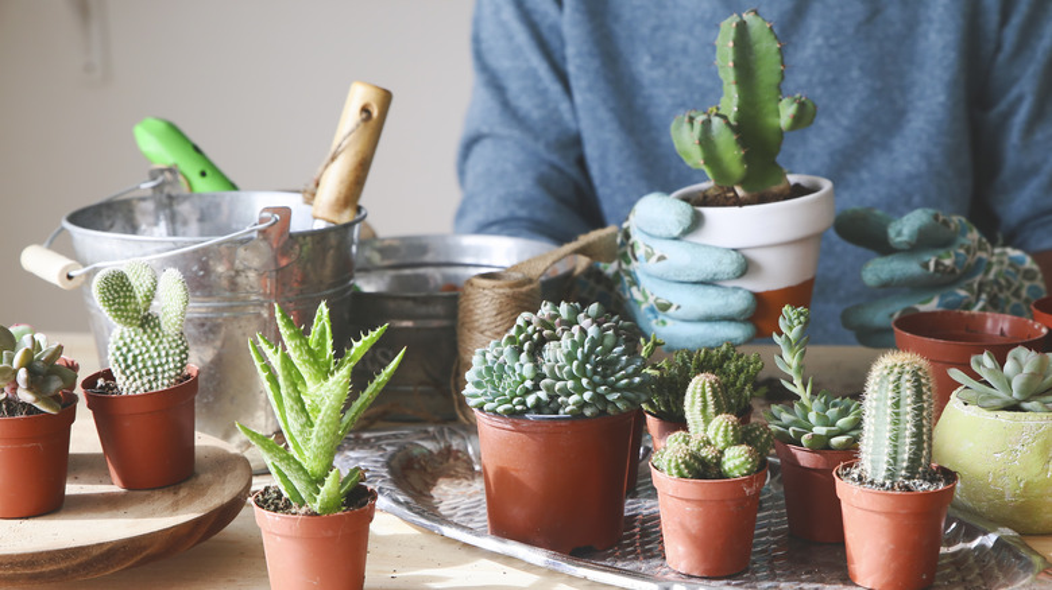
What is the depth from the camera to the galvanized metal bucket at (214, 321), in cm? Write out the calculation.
Edges: (63, 219), (366, 219)
Physical size parallel to the image plane ≈ 25.2 cm
Size in the image = 366 − 63 = 303 px
Focal length ≈ 1000 px
Depth = focal length × physical size ÷ size in the image = 1000 × 25.2 ÷ 303 = 83.2 cm
